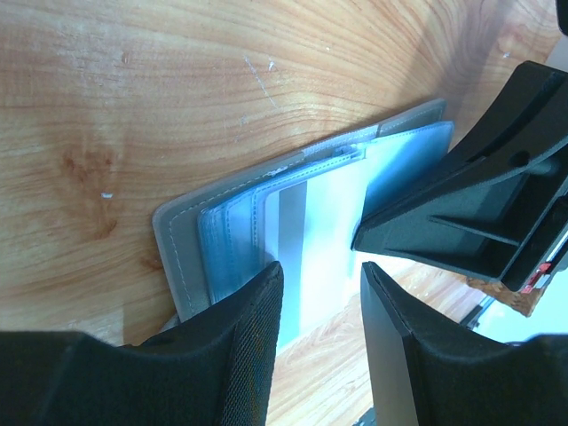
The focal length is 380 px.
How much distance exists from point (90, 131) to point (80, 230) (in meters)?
0.025

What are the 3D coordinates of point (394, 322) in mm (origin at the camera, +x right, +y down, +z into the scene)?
(25, 24, 82)

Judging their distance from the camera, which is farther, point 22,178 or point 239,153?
point 239,153

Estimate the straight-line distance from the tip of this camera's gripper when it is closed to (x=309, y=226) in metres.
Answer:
0.016

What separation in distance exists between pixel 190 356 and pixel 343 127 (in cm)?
12.2

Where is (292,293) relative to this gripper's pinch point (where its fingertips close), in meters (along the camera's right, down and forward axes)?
(-0.010, 0.015, 0.020)

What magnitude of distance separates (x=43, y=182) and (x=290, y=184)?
73 mm

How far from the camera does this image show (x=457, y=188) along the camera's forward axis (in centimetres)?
16.6

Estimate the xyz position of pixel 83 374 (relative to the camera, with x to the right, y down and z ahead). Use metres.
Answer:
(-0.017, 0.014, 0.035)

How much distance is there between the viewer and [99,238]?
0.104m

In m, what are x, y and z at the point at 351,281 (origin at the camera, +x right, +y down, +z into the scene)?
(0.036, 0.037, 0.202)

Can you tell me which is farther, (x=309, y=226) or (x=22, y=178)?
(x=309, y=226)

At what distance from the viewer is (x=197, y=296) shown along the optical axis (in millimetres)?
134

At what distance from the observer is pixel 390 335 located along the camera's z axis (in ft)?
0.260

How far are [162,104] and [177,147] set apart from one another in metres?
0.013

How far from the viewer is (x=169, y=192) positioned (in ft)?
0.370

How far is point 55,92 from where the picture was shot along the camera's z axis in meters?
0.083

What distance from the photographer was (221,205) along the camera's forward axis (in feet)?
0.400

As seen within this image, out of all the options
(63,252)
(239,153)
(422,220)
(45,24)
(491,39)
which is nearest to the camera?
(45,24)

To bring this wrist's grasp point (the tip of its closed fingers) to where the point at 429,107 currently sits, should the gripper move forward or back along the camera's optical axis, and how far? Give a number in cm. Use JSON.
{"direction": "forward", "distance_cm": 4.6}

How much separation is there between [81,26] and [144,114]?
22 millimetres

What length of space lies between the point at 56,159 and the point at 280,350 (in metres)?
0.134

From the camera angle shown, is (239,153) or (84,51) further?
(239,153)

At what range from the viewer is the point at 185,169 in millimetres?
113

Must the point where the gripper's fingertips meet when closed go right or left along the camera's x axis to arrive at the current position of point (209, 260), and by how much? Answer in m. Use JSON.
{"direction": "left", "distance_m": 0.038}

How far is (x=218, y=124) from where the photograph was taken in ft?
0.374

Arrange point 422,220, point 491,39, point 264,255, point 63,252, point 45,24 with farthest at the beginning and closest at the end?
1. point 491,39
2. point 422,220
3. point 264,255
4. point 63,252
5. point 45,24
